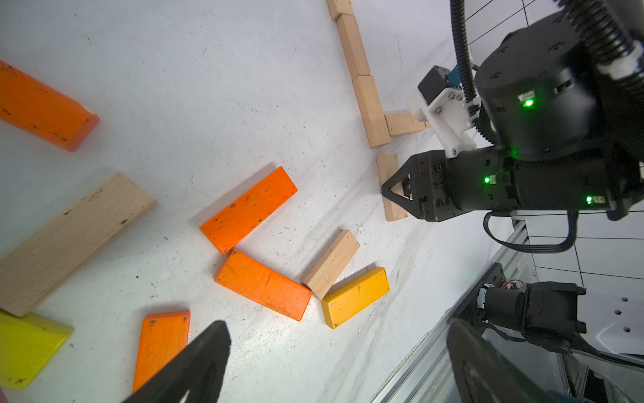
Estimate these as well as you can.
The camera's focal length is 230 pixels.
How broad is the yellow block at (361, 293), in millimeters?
Maybe 35 millimeters.
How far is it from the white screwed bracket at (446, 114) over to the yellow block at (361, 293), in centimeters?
About 20.6 centimeters.
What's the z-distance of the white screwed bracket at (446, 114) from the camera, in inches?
It's about 9.3 inches away.
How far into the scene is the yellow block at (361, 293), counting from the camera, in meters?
The camera is 0.263 meters from the yellow block at (361, 293).
